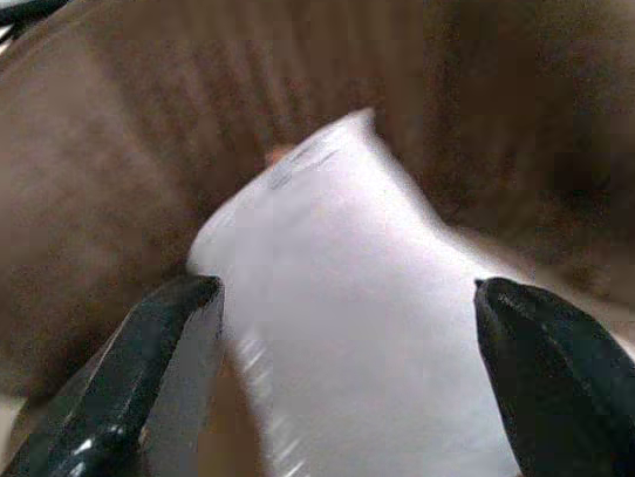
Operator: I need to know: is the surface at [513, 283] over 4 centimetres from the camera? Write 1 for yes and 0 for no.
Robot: 1
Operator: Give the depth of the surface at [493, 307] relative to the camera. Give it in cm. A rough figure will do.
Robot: 10 centimetres
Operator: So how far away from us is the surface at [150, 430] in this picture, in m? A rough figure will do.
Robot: 0.06 metres
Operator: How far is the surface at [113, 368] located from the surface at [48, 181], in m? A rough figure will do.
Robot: 0.53 metres
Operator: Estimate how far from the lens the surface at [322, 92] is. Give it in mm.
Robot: 543 millimetres
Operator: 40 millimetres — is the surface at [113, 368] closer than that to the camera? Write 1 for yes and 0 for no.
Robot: 0
